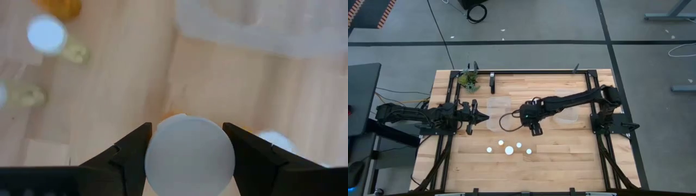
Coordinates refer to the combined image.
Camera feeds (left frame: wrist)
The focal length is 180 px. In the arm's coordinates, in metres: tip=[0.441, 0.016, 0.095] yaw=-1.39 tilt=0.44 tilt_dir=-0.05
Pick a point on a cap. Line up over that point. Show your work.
Cap: pixel (189, 155)
Where the gripper would land: (190, 128)
Error right in the picture ≈ -0.007 m
Error up in the picture ≈ -0.009 m
Picture right, in the arm's axes = (cos(yaw), sin(yaw)) = (cos(-1.39), sin(-1.39)) = (0.180, -0.984)
Picture up, in the arm's axes = (-sin(yaw), cos(yaw)) = (0.984, 0.180)
Move = error right × picture right + error up × picture up = -0.007 × (0.180, -0.984) + (-0.009) × (0.984, 0.180) = (-0.010, 0.005) m
New position = tip + move = (0.441, 0.016) + (-0.010, 0.005) = (0.431, 0.021) m
Length of the move = √((-0.010)² + 0.005²) = 0.011 m
Lined up before moving (within 0.02 m)? 0.011 < 0.02, so yes
